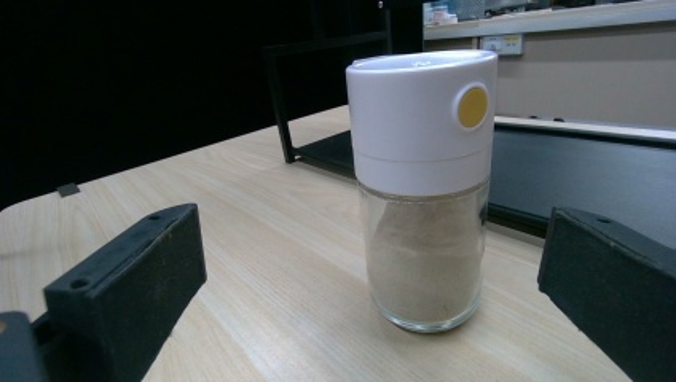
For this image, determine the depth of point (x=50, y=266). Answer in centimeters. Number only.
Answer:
27.2
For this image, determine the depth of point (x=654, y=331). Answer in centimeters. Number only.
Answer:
6.4
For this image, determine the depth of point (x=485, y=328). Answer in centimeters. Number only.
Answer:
16.9
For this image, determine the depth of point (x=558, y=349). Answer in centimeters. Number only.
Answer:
15.3
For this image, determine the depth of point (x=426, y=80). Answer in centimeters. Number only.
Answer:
11.8
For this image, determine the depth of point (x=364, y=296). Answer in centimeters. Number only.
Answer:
20.1
